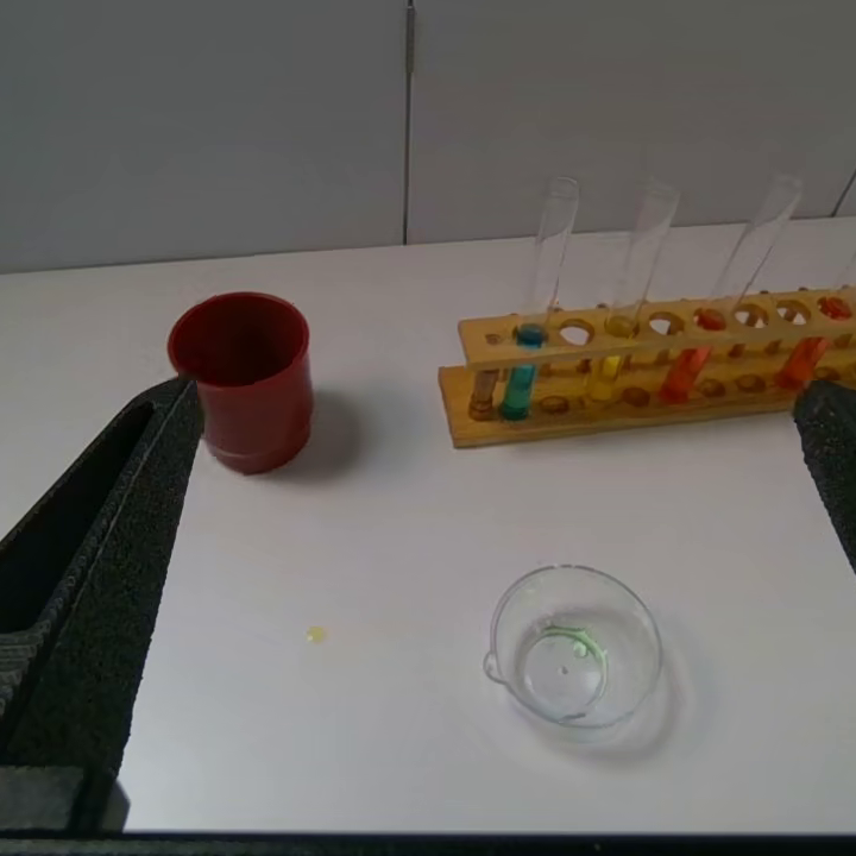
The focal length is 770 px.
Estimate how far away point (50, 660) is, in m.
0.075
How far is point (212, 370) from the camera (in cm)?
49.4
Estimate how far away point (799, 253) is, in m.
0.661
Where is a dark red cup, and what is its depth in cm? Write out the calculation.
Pixel: (240, 334)
Opposite edges: (217, 294), (289, 459)
Size in pixels = √((289 - 217)² + (459 - 294)²) = 180 px
True size ≈ 11.2 cm
Distance from the camera = focal length · true size / size in pixels = 770 · 11.2 / 180 = 47.9 cm
